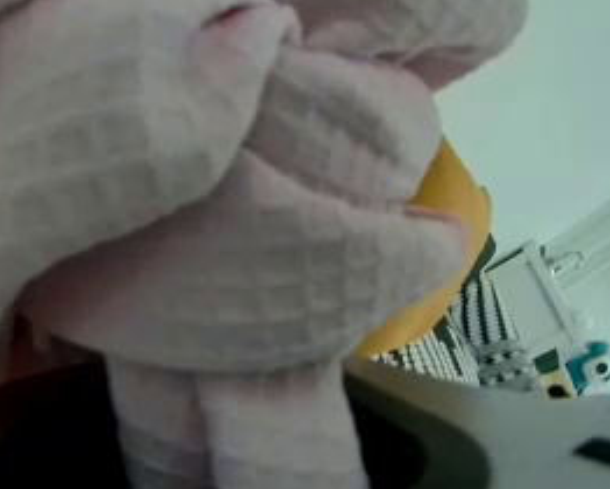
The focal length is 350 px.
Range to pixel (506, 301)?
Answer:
About 1.531 metres.
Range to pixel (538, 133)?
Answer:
About 0.776 metres.
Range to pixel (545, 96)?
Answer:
About 0.664 metres.
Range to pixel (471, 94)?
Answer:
About 0.580 metres.
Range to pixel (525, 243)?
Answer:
About 1.477 metres.
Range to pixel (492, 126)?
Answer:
About 0.685 metres.
